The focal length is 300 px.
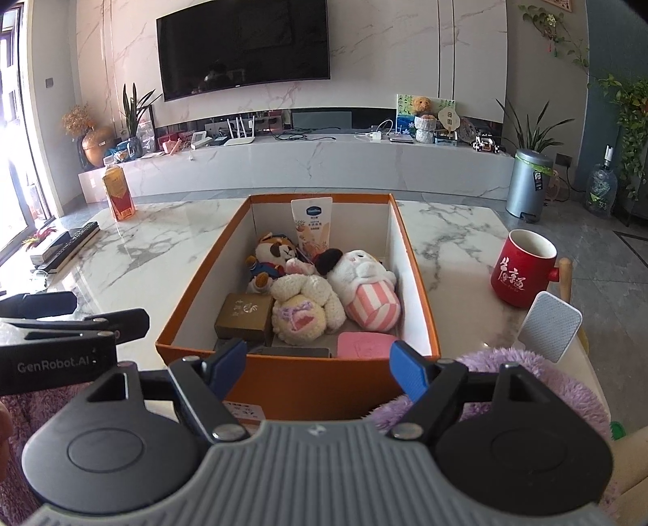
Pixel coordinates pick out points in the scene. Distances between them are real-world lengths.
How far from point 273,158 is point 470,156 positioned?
1242 mm

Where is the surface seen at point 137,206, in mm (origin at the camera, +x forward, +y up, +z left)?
(775, 196, 539)

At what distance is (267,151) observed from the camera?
1782mm

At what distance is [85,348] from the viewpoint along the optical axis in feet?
0.32

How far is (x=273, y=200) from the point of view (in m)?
0.44

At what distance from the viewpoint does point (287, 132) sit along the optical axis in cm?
194.1

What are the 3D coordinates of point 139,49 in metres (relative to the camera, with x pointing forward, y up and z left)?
(1.564, 1.744, 1.404)

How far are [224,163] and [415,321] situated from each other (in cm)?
191.0

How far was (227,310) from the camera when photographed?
1.113 ft

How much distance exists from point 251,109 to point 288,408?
209.1 cm

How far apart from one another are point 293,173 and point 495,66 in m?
1.59

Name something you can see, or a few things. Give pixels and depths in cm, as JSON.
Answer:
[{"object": "lotion tube", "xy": [312, 227], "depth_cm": 43.3}, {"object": "white speaker-like block", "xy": [549, 328], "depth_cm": 25.6}, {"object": "brown gift box", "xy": [243, 316], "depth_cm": 33.2}, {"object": "purple bow", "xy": [302, 308], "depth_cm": 30.7}, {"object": "pink soap-like block", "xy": [367, 346], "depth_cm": 31.7}, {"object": "red mug", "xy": [523, 269], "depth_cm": 34.3}]

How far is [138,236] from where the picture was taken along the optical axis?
613 mm

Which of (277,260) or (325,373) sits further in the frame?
(277,260)

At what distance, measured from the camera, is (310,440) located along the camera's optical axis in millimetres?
54

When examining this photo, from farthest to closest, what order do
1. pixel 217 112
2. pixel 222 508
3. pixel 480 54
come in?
pixel 217 112
pixel 480 54
pixel 222 508

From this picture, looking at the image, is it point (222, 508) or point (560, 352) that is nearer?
point (222, 508)

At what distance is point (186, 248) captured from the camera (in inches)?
21.76
